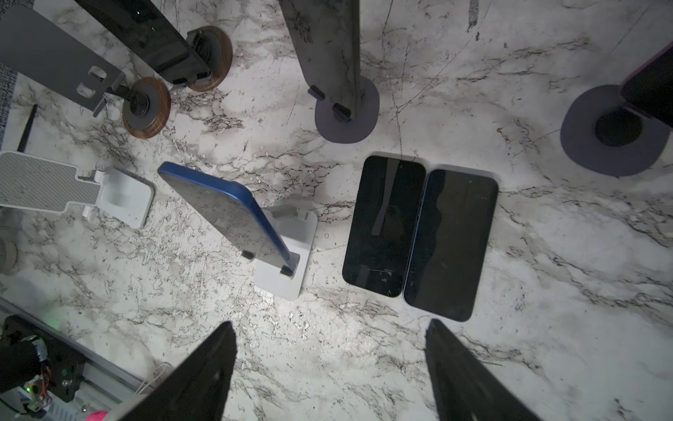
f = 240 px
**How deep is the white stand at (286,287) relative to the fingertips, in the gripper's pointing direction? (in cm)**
Roughly 15.7cm.

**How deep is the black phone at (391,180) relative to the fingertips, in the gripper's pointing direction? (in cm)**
Roughly 19.1cm.

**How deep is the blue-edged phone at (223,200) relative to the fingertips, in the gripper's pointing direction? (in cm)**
Roughly 7.0cm.

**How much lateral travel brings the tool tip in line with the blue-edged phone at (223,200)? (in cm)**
6.2cm left.

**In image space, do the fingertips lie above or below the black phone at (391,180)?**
Below.

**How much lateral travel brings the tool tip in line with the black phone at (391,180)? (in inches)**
3.0in right.

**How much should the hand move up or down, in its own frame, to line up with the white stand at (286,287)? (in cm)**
13.4cm down.

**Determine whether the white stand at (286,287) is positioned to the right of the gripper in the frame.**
Nope.

